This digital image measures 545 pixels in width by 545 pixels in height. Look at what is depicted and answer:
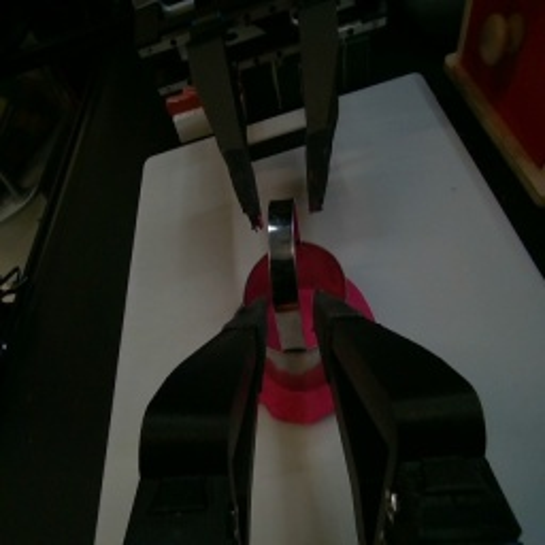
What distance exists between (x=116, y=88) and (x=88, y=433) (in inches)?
13.34

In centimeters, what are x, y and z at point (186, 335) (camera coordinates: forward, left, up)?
(23.2, 6.0, -3.3)

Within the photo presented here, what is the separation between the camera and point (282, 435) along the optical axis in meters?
0.189

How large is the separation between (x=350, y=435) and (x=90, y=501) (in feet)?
0.546

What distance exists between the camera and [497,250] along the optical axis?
0.217m

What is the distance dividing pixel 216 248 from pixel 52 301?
0.458 feet

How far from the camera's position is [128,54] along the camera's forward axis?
1.516 feet

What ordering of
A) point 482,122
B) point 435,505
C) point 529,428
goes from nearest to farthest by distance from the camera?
point 435,505, point 529,428, point 482,122

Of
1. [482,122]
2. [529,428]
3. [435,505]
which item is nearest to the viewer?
[435,505]

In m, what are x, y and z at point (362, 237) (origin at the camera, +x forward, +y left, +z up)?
(0.243, -0.066, 0.019)

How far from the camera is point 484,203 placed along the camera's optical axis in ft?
0.776

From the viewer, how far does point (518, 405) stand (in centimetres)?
17.3

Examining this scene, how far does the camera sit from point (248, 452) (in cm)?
10.7

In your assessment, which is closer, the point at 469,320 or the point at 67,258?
the point at 469,320

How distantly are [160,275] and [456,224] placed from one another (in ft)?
0.726

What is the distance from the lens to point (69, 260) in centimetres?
28.9

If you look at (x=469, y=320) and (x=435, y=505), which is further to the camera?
(x=469, y=320)

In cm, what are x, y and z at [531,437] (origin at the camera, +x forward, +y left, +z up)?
(16.6, -13.0, -6.2)

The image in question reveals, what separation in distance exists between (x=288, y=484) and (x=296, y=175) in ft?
0.603

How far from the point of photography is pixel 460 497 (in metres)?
0.066

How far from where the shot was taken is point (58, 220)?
1.044 feet

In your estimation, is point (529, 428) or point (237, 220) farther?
point (237, 220)

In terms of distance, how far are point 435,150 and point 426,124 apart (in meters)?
0.026
